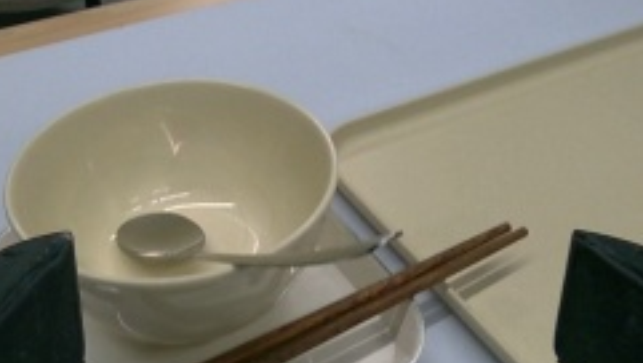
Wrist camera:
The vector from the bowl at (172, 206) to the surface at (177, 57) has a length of eighteen centimetres.
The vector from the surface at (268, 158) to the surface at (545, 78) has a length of twenty-three centimetres.
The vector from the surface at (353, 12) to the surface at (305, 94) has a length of thirteen centimetres.
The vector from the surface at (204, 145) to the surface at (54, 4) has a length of one hundred seventy-two centimetres.
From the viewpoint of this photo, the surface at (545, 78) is forty centimetres away.
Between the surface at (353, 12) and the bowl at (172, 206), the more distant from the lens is the surface at (353, 12).
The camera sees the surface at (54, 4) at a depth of one hundred seventy-two centimetres.
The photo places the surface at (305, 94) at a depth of thirty-eight centimetres.
